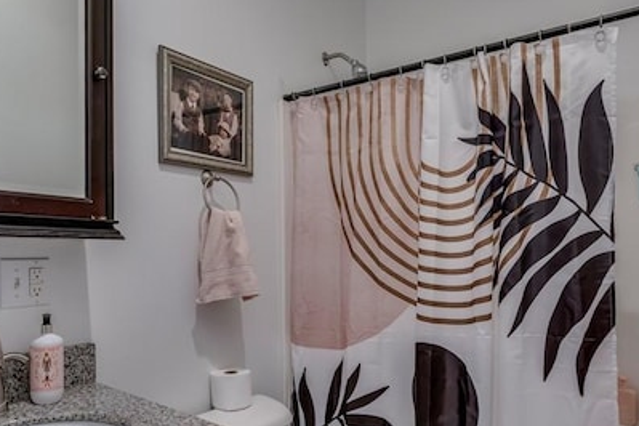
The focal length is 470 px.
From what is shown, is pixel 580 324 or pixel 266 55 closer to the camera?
pixel 580 324

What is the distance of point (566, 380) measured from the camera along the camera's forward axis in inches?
49.9

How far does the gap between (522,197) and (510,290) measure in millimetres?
253

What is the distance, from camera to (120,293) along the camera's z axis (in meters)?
1.19

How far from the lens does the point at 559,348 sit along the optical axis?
1282mm

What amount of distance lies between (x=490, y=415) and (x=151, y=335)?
39.5 inches

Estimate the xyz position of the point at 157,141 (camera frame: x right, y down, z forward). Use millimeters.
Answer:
(-476, -206, 1334)

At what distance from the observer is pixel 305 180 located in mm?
1775

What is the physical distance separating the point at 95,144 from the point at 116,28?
362 mm

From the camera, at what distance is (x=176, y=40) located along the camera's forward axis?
1.43 metres

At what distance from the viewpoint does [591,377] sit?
1.24 m

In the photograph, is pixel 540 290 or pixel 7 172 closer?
pixel 7 172

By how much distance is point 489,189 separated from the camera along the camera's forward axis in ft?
4.60

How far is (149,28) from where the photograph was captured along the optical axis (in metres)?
1.34

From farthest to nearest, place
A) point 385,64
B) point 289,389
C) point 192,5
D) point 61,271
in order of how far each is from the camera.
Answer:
1. point 385,64
2. point 289,389
3. point 192,5
4. point 61,271

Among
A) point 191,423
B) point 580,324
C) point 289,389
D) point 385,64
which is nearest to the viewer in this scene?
point 191,423

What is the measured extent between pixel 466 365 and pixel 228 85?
45.9 inches

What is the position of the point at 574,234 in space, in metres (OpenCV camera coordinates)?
(0.64, 0.06, 1.29)

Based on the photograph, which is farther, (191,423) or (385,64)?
(385,64)

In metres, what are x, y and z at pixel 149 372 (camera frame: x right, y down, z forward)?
(-0.49, 0.46, 1.24)

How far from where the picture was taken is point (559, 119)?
52.4 inches

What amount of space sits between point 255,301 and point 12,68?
1.03 meters

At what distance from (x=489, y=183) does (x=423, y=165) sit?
19 centimetres
